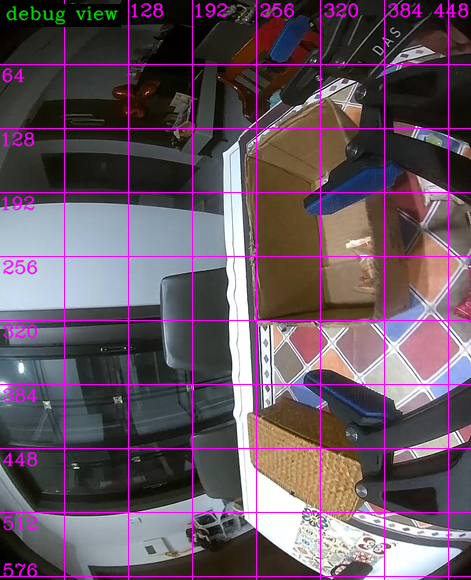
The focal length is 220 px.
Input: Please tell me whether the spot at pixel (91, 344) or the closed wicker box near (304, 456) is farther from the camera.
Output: spot at pixel (91, 344)
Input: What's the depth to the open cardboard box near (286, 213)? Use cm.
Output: 30.1
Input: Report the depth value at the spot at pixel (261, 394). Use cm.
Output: 50.0
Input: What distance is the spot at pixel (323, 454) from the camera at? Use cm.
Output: 24.0
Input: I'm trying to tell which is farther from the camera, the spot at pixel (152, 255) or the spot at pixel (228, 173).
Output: spot at pixel (152, 255)
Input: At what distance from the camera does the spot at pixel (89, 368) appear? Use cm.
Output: 102.2
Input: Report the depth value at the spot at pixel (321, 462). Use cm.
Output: 24.2
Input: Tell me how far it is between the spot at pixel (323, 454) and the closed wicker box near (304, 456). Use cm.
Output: 4.1
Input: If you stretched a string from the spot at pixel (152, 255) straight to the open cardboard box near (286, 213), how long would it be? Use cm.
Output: 107.4
